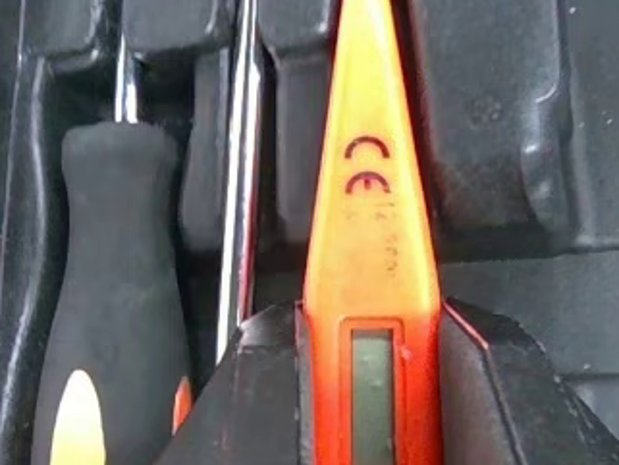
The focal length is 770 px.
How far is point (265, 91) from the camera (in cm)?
11.3
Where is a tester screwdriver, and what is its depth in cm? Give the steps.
Pixel: (369, 305)
Edge pixels: (311, 345), (437, 343)
Size in the image = √((437 - 311)² + (345 - 343)²) = 126 px
True size ≈ 1.5 cm
Distance = focal length · true size / size in the image = 770 · 1.5 / 126 = 9.2 cm
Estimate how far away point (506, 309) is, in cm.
11.0
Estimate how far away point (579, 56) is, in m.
0.112
